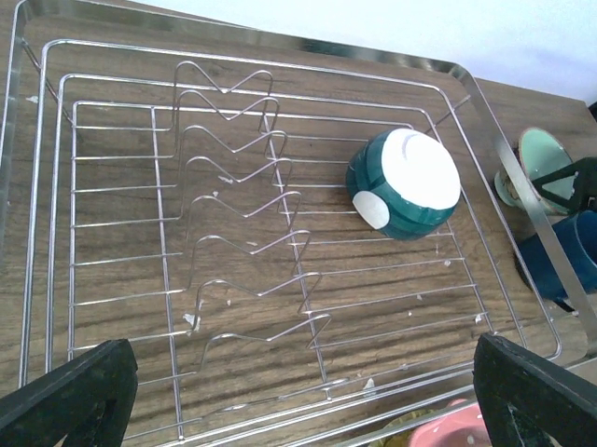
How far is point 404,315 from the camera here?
14.35 inches

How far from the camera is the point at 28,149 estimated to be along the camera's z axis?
306mm

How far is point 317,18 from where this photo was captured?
18.79 inches

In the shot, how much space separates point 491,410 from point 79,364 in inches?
3.69

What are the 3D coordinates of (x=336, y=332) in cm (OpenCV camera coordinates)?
(3.1, 9.7, 33.2)

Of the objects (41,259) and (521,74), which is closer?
(41,259)

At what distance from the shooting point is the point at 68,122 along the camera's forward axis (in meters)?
0.329

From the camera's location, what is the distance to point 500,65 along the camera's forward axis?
604mm

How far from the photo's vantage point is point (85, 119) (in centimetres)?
33.6

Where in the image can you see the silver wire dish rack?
(48, 186)

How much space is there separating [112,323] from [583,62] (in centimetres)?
80.8

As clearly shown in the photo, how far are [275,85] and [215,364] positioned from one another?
323 millimetres

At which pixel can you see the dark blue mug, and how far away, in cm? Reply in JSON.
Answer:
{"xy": [541, 264], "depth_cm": 41.3}

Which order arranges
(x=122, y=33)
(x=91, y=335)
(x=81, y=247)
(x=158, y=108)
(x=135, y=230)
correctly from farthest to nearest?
(x=122, y=33) → (x=158, y=108) → (x=135, y=230) → (x=81, y=247) → (x=91, y=335)

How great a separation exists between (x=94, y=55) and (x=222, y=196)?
0.201 metres

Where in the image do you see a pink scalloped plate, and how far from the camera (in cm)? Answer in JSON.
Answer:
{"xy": [458, 424], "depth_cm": 29.3}

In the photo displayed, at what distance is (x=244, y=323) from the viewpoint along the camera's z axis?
30.7 centimetres

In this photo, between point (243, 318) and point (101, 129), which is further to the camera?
point (101, 129)

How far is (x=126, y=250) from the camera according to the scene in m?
0.299

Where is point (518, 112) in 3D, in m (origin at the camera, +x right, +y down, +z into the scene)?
(0.368, -0.195, 0.616)
